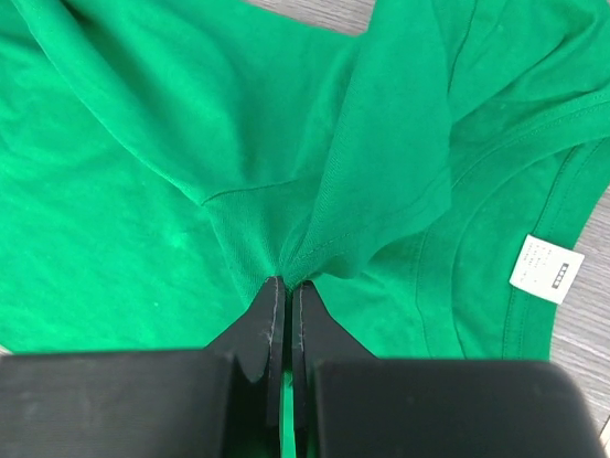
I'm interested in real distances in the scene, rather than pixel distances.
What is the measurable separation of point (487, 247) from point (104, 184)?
0.846 feet

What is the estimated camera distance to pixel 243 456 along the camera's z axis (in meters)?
0.05

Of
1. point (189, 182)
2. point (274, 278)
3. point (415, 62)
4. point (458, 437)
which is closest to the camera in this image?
point (458, 437)

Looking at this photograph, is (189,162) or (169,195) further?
(169,195)

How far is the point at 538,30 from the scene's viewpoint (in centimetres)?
24.2

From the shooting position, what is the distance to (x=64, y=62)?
0.832 ft

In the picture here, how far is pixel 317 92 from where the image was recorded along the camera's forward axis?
0.26m

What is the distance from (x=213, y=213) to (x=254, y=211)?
2.4cm

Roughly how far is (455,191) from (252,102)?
134 millimetres

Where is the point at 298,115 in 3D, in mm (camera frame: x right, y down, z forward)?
(-4, -68, 260)

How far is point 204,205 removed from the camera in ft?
0.83

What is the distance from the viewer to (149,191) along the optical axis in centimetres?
29.6

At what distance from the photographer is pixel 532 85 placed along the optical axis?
0.805 feet

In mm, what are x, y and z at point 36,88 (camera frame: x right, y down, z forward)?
(-192, -100, 305)

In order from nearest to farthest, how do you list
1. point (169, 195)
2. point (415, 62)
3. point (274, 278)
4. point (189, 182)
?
point (274, 278)
point (415, 62)
point (189, 182)
point (169, 195)

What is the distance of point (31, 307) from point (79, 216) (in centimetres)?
8.3

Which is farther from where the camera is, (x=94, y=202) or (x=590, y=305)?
(x=94, y=202)

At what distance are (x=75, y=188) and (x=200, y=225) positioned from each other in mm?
99

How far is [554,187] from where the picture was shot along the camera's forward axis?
0.25 meters

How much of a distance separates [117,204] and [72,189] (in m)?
0.04

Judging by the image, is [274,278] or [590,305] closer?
[274,278]

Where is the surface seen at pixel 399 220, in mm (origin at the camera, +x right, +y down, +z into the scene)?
(51, -5, 234)

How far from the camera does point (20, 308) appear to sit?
0.32 meters
